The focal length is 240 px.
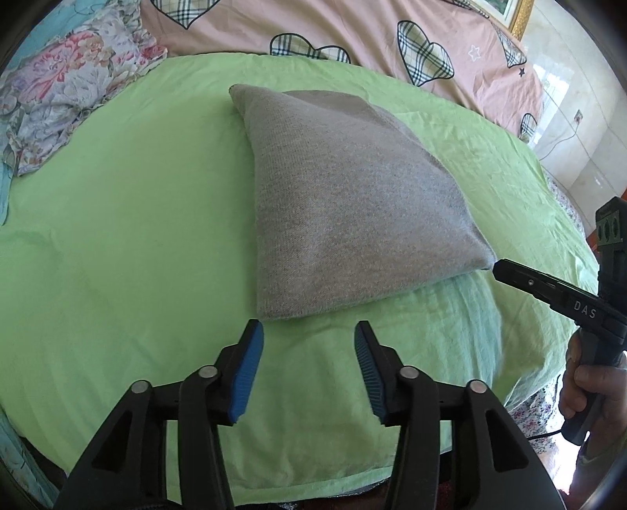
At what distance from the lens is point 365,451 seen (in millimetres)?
123

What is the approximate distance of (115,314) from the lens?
0.419ft

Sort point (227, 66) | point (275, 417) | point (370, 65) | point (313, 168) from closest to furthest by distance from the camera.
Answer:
point (275, 417), point (313, 168), point (227, 66), point (370, 65)

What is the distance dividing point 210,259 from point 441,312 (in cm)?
20.5

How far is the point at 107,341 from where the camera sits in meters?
0.12

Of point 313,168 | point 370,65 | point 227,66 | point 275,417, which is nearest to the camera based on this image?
point 275,417

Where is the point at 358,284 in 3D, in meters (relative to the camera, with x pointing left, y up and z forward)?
(-0.032, -0.014, 0.157)

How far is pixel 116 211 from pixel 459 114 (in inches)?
31.75

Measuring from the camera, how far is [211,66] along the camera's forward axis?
0.34 meters

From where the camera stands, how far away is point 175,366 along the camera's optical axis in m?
0.12

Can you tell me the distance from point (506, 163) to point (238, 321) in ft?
2.42

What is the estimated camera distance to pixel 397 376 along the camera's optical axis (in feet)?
0.24

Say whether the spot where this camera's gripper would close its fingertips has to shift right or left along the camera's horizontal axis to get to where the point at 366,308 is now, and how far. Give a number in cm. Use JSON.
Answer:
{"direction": "right", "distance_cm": 4.3}

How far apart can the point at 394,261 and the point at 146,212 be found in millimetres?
216

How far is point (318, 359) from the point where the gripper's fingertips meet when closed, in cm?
3.4

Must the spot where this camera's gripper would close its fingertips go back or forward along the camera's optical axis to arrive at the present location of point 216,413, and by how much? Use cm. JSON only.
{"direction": "back", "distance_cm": 6.7}

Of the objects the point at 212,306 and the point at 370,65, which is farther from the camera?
the point at 370,65

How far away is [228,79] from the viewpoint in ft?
1.09

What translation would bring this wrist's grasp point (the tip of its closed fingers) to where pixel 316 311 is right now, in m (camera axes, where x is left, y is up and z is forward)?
(-0.005, 0.004, 0.022)

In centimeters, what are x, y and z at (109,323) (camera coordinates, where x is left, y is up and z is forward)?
(14.1, -4.3, 12.3)

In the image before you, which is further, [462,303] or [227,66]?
[227,66]

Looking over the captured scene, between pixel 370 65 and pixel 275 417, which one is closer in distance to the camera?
pixel 275 417

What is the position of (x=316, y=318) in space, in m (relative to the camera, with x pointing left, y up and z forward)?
(-0.005, -0.038, 0.163)

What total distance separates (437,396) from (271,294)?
108 mm

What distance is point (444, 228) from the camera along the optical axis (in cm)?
20.3

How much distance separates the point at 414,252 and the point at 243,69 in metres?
0.48

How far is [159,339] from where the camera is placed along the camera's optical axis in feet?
0.43
